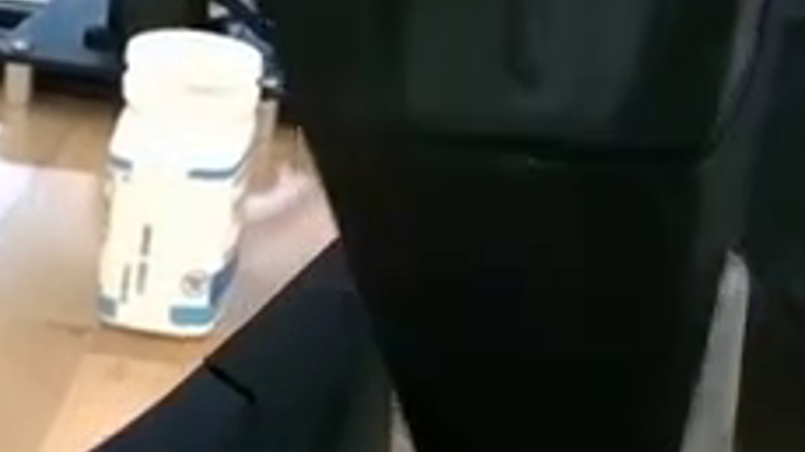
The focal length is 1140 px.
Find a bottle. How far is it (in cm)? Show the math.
Position in the image: (180, 148)
Endpoints: (152, 329), (200, 32)
Apparent span = sqrt((200 - 152)**2 + (329 - 32)**2) = 301 px
Physical span ~ 9.0 cm
Distance = focal length * physical span / apparent span = 1140 * 9.0 / 301 = 34.1 cm
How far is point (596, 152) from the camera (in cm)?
6.6
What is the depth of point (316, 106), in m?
0.072
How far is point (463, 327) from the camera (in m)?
0.073
